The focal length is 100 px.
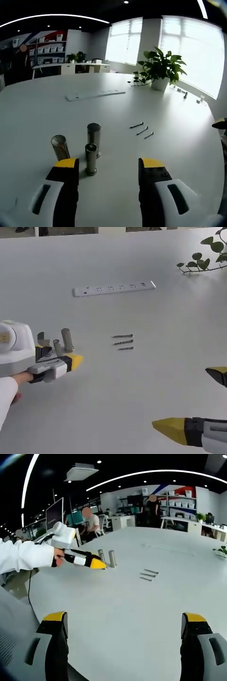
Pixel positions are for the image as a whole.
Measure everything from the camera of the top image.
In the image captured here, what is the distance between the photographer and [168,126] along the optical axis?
0.298 meters

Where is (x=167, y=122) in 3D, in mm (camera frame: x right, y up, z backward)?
(193, -32, -318)

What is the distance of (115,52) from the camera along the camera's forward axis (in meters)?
3.349

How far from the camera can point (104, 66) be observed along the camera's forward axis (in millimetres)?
2988

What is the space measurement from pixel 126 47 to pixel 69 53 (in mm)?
2886

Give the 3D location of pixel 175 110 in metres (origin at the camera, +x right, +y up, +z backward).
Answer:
(0.323, 0.020, -0.448)

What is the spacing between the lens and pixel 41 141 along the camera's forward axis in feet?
0.538

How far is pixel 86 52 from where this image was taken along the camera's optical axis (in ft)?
14.821

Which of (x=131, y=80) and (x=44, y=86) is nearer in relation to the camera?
(x=44, y=86)

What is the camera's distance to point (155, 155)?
187 mm

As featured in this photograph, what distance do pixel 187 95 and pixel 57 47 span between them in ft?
16.755

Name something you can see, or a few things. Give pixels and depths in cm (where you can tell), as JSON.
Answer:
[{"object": "power strip", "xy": [96, 94], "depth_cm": 42.6}, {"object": "white pot", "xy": [159, 85], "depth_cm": 72.2}, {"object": "white bench", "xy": [19, 123]}, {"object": "leafy plant", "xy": [159, 63], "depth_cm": 65.2}]

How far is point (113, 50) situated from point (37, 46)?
11.476ft

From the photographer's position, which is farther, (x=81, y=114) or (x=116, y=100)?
(x=116, y=100)

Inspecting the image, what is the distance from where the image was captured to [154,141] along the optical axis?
224 mm

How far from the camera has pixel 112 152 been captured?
0.596ft

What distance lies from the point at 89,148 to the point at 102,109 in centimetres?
22.4

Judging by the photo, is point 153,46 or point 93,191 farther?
point 153,46
